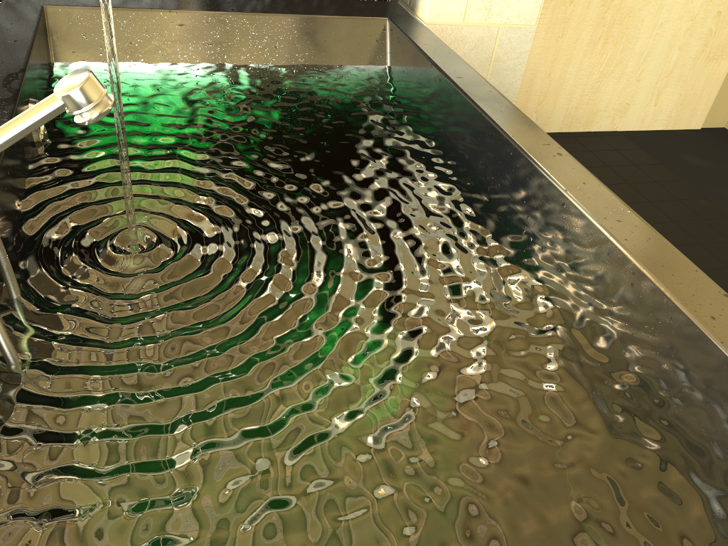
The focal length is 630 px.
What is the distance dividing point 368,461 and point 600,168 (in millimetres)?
2518

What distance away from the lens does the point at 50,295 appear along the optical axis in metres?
0.90

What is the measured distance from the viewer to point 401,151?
137 cm

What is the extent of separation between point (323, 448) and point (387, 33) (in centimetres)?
137

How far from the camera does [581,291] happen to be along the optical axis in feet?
3.47

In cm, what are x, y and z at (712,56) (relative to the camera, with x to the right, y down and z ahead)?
(176, -105, 319)

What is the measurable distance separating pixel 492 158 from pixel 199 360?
76 cm

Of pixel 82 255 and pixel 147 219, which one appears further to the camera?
pixel 147 219

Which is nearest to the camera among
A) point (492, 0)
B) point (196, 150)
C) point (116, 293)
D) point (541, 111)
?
point (116, 293)

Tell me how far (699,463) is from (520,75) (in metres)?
2.02

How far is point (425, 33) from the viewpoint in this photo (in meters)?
1.71

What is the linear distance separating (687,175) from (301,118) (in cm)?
226

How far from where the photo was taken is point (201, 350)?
0.84 m

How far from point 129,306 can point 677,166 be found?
2874 mm

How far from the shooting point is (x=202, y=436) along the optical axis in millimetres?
731

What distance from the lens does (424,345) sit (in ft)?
2.95

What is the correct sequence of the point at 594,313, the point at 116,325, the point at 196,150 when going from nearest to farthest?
the point at 116,325
the point at 594,313
the point at 196,150

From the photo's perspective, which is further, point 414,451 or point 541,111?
point 541,111

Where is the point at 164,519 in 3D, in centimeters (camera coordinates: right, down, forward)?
(-21, 26, 65)

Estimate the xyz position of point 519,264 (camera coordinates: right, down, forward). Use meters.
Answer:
(0.27, 0.00, 1.09)

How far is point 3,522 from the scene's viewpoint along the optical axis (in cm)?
62

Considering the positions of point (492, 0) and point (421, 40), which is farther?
point (492, 0)

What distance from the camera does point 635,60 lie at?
120 inches
